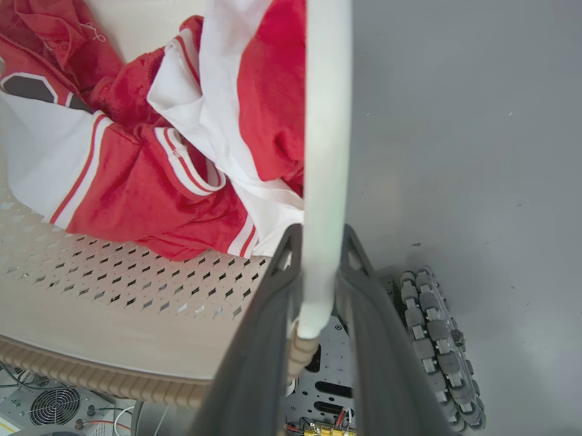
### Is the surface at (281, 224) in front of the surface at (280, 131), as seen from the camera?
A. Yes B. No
B. No

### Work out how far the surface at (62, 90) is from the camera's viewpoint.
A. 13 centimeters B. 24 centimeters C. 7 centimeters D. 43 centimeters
B. 24 centimeters

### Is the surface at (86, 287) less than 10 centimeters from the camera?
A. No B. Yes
A. No

